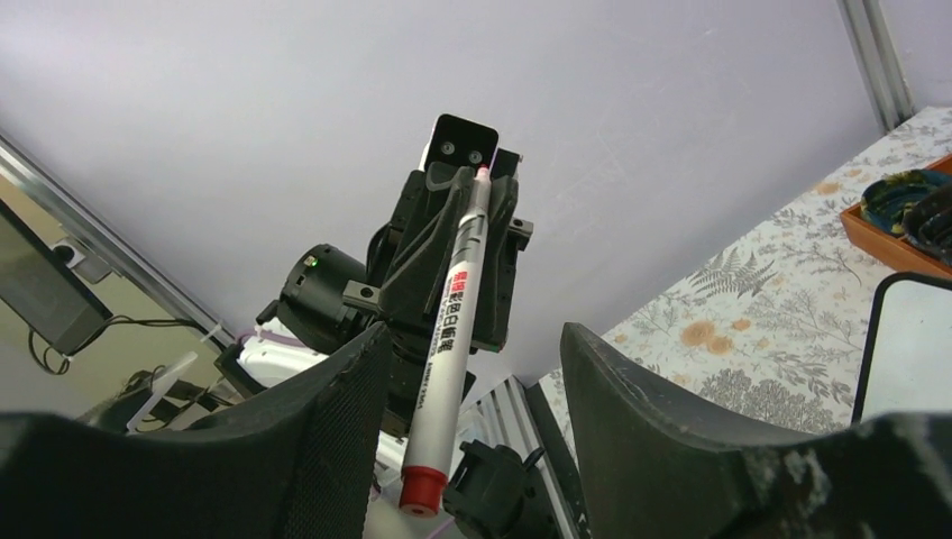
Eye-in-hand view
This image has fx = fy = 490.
How far must I translate sideways so my jaws align with the marker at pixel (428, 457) (metres)? Answer in a sentence. Seen from the wrist camera, the marker is offset from the fingertips by 0.011 m left.
Tell me the distance between the camera and the marker. In metres, please. Answer in a sentence. In this image, the depth of the marker is roughly 0.106 m.
